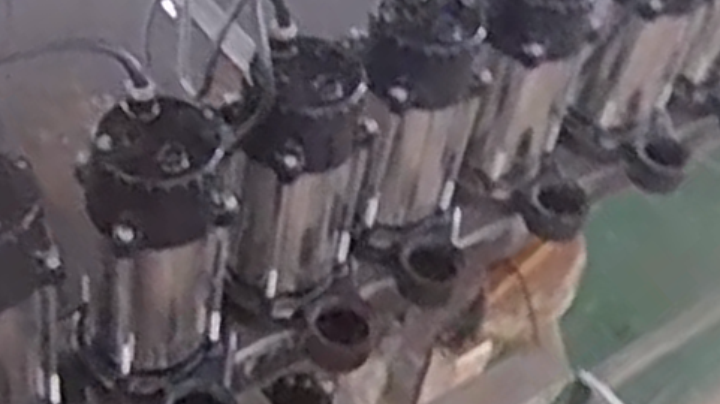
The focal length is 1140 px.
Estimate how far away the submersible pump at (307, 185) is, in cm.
86.3
